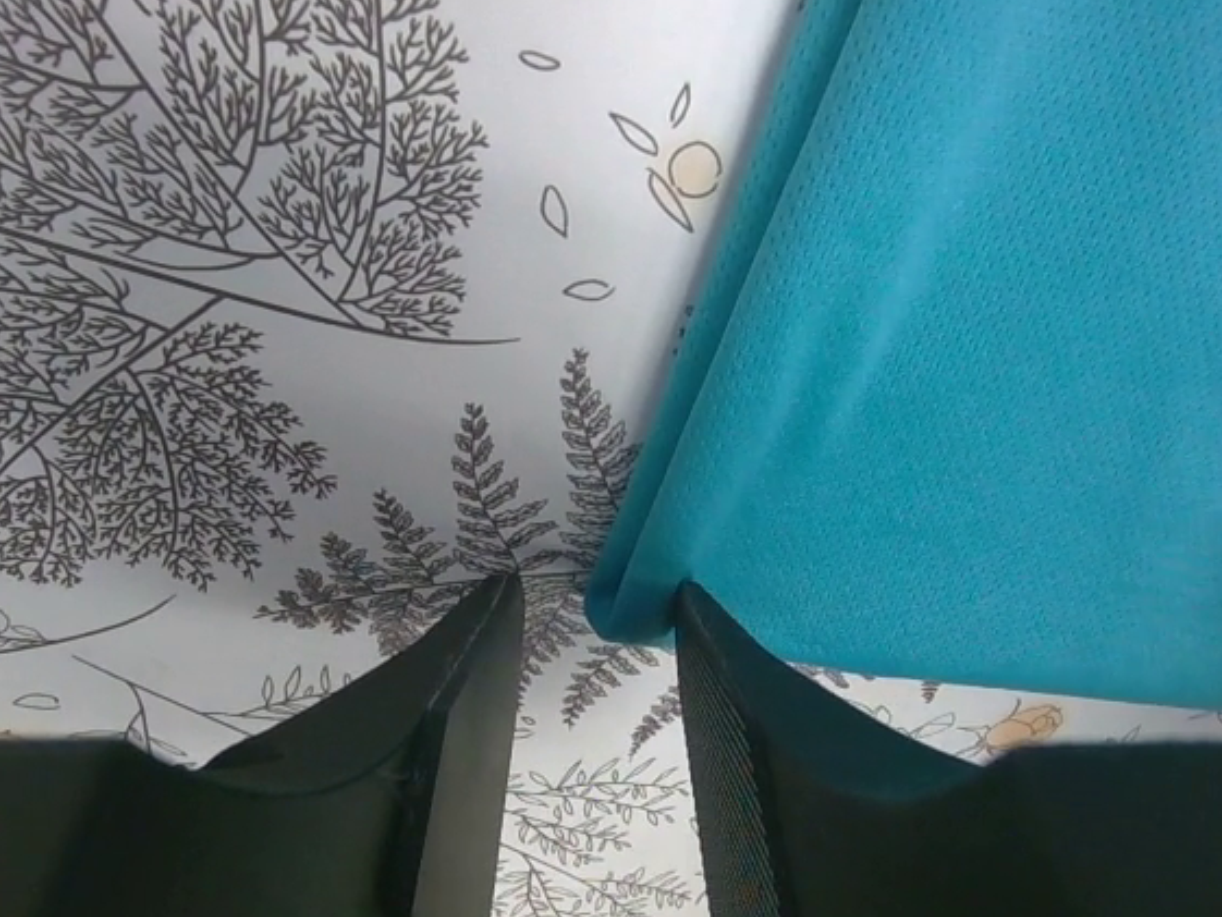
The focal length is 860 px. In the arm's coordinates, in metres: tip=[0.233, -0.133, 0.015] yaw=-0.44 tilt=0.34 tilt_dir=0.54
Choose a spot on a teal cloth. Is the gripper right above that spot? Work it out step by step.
Teal cloth: pixel (981, 434)
Spot straight below the gripper: (590, 596)
Error right in the picture ≈ 0.065 m
Error up in the picture ≈ 0.028 m
Picture right, in the arm's axes = (cos(yaw), sin(yaw)) = (cos(-0.44), sin(-0.44)) = (0.905, -0.426)
Picture up, in the arm's axes = (-sin(yaw), cos(yaw)) = (0.426, 0.905)
Move = error right · picture right + error up · picture up = 0.065 · (0.905, -0.426) + 0.028 · (0.426, 0.905) = (0.071, -0.002) m
New position = tip + move = (0.233, -0.133) + (0.071, -0.002) = (0.304, -0.135) m
Length of the move = √(0.071² + (-0.002)²) = 0.071 m
Lined up (within 0.02 m)? 0.071 ≥ 0.02, so no
